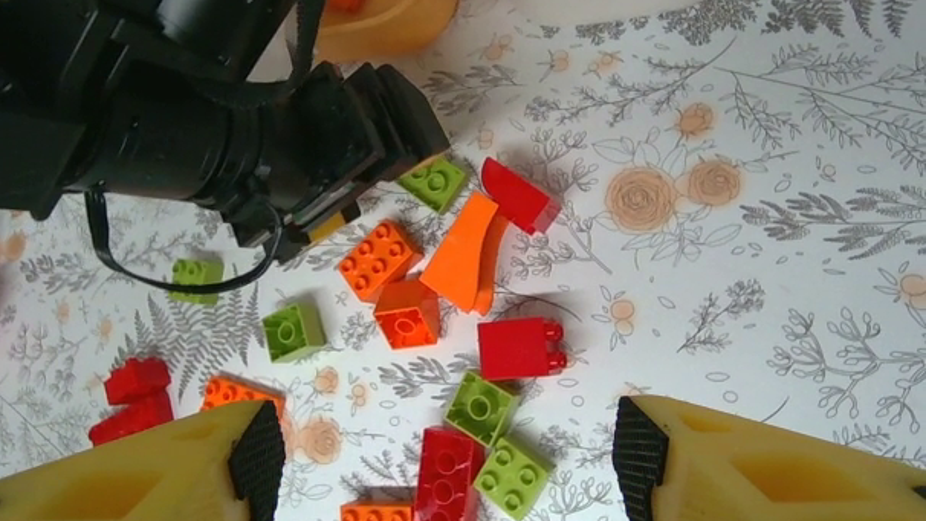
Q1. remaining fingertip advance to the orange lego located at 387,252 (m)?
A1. 0.265

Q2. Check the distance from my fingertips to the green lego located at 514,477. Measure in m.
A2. 0.260

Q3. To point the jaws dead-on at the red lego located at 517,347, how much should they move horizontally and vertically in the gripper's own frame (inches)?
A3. right: 1.6 / down: 5.5

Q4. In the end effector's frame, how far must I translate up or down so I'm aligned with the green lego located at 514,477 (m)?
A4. down: 0.203

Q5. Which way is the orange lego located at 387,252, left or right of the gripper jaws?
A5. left

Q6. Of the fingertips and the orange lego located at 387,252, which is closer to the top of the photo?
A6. the orange lego located at 387,252

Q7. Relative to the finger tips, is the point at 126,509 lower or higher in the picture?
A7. lower

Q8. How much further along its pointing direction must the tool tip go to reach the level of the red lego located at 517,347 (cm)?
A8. 19.1

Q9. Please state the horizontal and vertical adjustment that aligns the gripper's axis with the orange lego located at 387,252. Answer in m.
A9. left: 0.034 / down: 0.123

